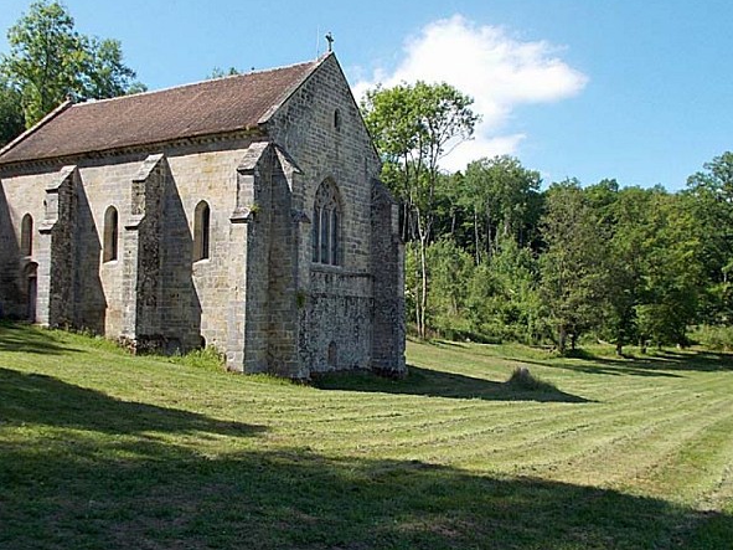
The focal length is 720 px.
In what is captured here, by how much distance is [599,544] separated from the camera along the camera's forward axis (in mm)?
7205

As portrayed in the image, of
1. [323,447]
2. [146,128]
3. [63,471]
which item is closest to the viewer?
[63,471]

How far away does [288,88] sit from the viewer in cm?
2351

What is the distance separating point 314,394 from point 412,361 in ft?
48.3

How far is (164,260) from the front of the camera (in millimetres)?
24254

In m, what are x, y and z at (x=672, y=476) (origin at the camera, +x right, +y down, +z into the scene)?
(4.76, 3.12, 11.04)

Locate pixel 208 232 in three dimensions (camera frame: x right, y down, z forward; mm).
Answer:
(-5148, -1379, 23559)

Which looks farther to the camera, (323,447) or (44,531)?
(323,447)

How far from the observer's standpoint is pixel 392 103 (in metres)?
45.8

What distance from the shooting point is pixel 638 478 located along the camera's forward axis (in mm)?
10671

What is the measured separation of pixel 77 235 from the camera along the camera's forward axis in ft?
88.3

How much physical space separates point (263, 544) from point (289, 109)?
1814 centimetres

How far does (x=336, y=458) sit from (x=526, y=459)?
321 cm

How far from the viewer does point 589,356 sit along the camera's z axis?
4842cm

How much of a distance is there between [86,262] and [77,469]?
1936cm

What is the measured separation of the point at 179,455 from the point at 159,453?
27 centimetres

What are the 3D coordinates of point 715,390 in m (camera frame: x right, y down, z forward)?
(14.98, 4.96, 30.47)

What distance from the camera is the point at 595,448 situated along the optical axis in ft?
43.3

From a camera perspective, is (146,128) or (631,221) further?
(631,221)

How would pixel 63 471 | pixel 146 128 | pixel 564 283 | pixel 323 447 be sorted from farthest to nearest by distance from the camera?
pixel 564 283 → pixel 146 128 → pixel 323 447 → pixel 63 471

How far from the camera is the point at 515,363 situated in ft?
130

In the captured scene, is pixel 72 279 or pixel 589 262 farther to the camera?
pixel 589 262

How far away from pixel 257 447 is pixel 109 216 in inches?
690
